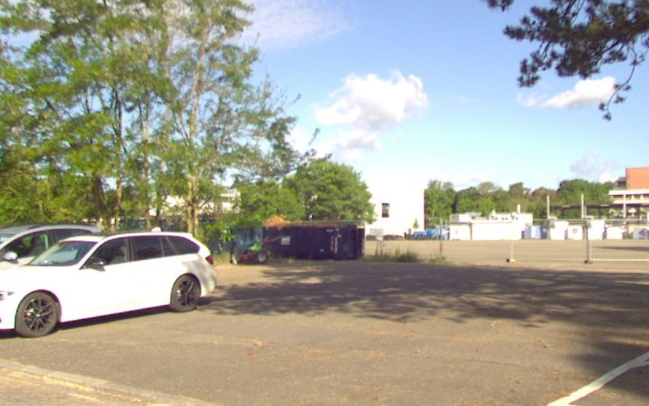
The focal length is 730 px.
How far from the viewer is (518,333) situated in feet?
32.6

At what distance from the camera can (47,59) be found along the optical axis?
881 inches

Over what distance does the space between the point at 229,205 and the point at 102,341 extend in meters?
16.3

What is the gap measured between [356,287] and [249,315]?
5.01 m

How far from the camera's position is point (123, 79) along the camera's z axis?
21.1 meters

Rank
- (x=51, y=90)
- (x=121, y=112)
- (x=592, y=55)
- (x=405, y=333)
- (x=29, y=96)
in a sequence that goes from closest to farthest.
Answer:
(x=405, y=333) < (x=592, y=55) < (x=29, y=96) < (x=51, y=90) < (x=121, y=112)

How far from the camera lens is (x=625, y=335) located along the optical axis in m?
9.50

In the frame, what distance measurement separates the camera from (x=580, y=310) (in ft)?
39.8

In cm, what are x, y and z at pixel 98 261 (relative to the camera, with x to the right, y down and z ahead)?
(-359, 90, 1164)

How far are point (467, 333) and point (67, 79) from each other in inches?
656

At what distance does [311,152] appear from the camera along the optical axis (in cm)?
2504

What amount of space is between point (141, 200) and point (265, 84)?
6.98 m

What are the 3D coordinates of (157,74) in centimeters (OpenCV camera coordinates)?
(-517, -385, 2259)

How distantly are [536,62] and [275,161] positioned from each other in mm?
13595

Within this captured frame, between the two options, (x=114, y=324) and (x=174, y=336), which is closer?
(x=174, y=336)

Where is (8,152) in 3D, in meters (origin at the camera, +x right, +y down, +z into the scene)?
(-8.08, -1.24, 18.78)

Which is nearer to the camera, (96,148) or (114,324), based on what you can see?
(114,324)

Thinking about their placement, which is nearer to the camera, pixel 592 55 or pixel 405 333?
pixel 405 333

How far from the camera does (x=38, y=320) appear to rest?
10.7 metres

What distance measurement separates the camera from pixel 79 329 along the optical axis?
38.0 feet

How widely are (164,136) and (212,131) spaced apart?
4811mm

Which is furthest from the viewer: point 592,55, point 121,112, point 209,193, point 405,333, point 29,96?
point 209,193

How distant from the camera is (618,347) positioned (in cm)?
867
